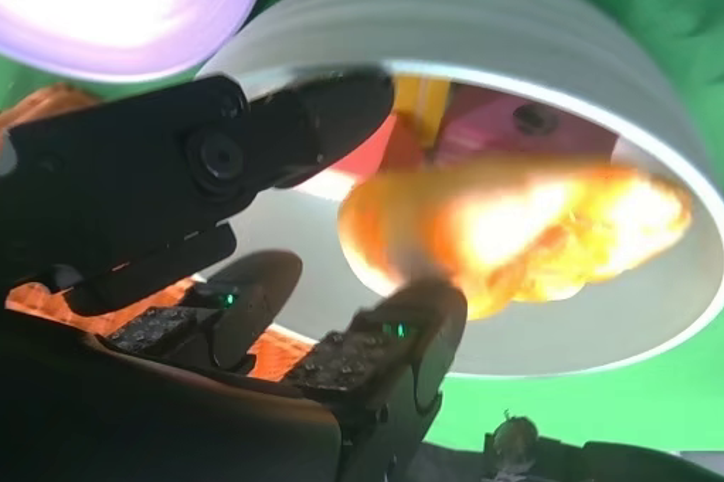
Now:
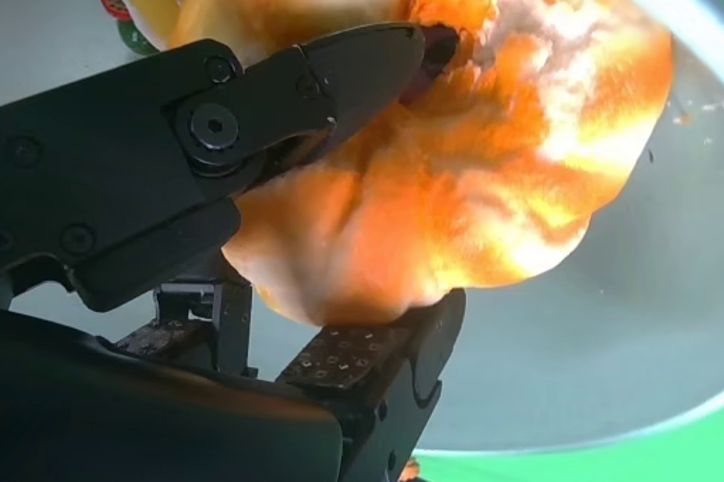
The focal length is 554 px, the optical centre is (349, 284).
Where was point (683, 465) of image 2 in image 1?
[538, 401]
